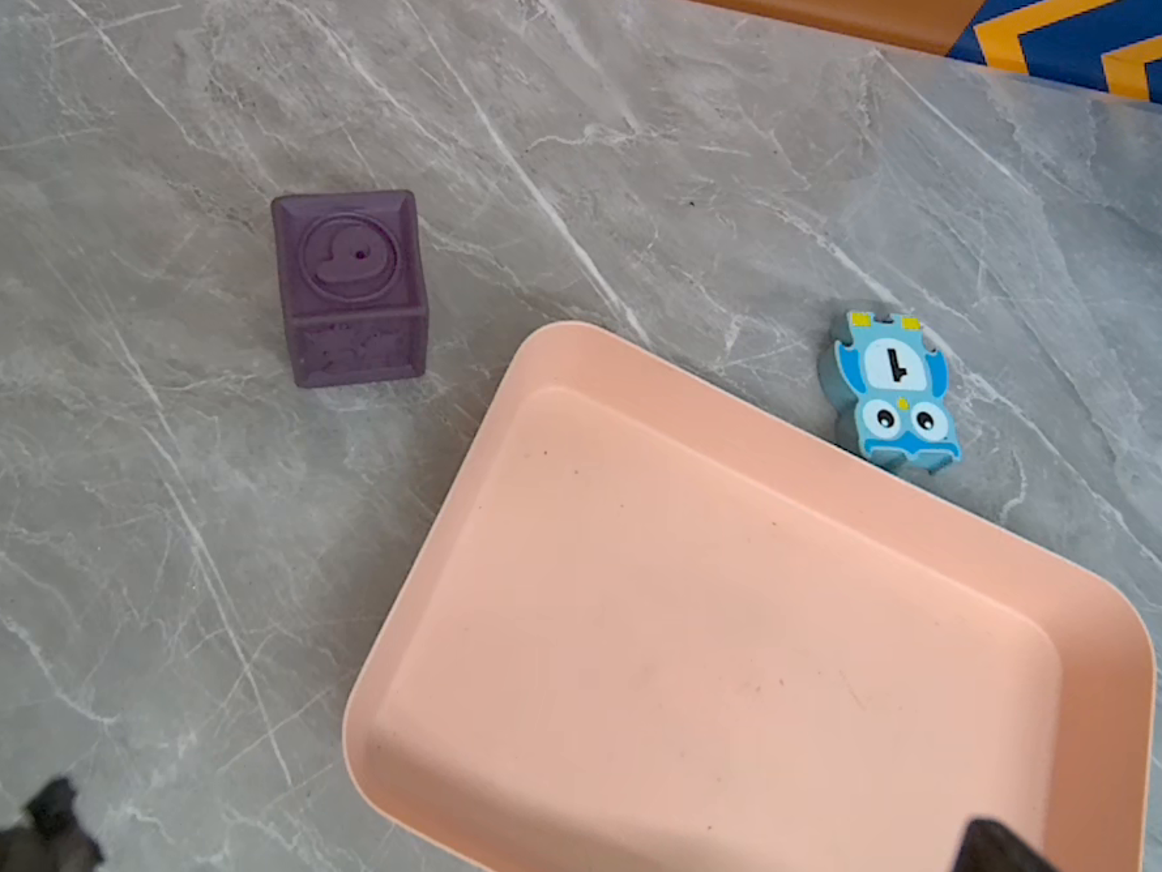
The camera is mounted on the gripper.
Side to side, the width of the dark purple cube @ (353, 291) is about 5.4 cm.
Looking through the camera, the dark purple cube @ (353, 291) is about 33.4 cm away.
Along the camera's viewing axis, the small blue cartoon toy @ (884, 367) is 39.4 cm out.
